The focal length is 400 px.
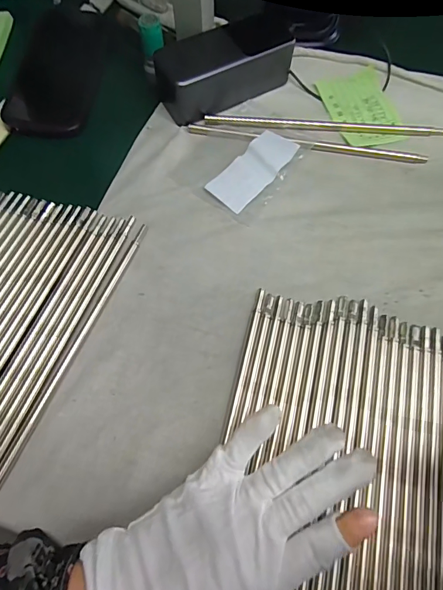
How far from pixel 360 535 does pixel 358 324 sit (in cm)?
14.4

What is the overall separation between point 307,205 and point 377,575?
273 mm

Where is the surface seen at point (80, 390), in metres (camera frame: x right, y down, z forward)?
(-0.103, 0.069, 0.289)

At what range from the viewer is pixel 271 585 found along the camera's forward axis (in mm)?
204

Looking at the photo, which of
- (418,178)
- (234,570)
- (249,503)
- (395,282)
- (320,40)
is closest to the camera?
(234,570)

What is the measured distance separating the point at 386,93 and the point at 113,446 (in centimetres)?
41.9

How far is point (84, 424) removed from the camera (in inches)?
10.94

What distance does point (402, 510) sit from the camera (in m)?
0.254

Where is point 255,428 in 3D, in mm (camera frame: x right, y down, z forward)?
(21, 83, 245)

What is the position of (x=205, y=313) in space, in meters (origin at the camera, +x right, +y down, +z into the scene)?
(-0.013, 0.015, 0.315)

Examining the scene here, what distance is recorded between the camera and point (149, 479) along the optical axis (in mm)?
265

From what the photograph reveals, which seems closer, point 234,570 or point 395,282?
point 234,570

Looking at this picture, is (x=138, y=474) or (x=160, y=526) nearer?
(x=160, y=526)

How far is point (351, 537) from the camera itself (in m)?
0.217

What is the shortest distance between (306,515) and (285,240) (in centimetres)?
20.6

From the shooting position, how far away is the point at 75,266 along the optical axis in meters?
0.325

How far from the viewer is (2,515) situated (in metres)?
0.257

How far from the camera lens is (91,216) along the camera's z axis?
34.7 cm

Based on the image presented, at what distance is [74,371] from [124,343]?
0.041m

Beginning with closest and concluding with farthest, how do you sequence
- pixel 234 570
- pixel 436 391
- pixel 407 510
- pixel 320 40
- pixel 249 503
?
pixel 234 570 < pixel 249 503 < pixel 407 510 < pixel 436 391 < pixel 320 40

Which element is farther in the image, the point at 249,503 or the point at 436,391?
the point at 436,391

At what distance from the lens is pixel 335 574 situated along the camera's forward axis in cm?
24.0

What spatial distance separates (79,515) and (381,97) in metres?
0.452
